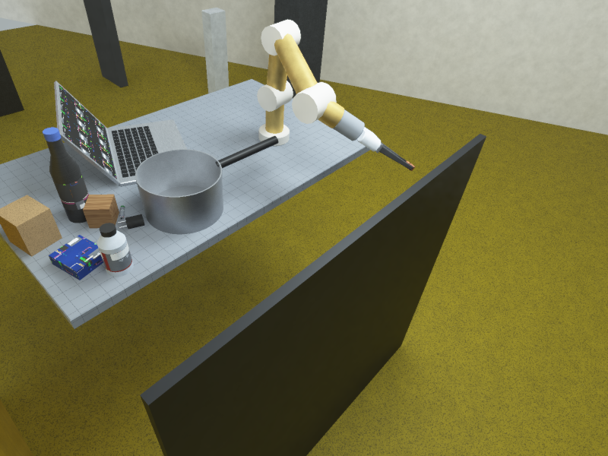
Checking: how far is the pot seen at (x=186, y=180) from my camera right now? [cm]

113.4 cm

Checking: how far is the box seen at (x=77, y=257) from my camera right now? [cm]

89.3 cm

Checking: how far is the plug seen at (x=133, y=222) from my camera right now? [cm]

100.0 cm

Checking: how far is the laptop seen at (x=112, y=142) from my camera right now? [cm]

126.3 cm

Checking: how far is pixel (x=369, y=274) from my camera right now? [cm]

99.7 cm

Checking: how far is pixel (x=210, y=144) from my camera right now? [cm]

131.5 cm

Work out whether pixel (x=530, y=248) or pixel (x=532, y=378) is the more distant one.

pixel (x=530, y=248)

